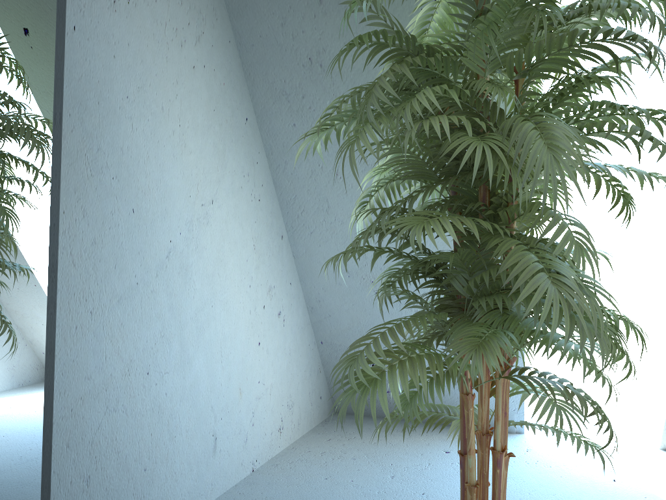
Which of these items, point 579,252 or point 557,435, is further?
point 557,435

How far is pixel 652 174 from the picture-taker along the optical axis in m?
1.42

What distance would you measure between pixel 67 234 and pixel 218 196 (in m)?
0.78

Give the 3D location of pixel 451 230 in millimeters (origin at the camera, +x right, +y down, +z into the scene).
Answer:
(230, -37, 1119)

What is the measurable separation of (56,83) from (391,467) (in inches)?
81.8

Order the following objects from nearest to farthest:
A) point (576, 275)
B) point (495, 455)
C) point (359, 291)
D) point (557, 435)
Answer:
point (576, 275)
point (495, 455)
point (557, 435)
point (359, 291)

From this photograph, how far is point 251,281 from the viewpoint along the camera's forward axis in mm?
2506

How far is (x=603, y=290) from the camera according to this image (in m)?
1.10

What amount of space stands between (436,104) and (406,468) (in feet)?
6.42

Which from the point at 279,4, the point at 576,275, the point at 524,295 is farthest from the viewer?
the point at 279,4

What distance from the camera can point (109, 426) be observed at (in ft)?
5.52

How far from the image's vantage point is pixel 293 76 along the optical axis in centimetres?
236

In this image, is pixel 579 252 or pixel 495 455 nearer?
pixel 579 252

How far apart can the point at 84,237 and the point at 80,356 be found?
12.7 inches

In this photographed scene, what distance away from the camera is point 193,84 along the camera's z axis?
6.77 ft

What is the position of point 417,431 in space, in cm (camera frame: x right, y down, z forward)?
(47, 101, 322)

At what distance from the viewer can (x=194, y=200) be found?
2082 millimetres

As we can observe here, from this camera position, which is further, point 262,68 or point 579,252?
point 262,68

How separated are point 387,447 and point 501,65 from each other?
2080 mm

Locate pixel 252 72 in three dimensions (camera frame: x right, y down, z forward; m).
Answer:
(-0.34, -0.74, 2.40)

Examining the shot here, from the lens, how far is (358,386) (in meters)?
1.18

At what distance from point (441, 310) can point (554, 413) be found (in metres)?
2.36

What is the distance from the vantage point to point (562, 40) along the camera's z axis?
1280mm
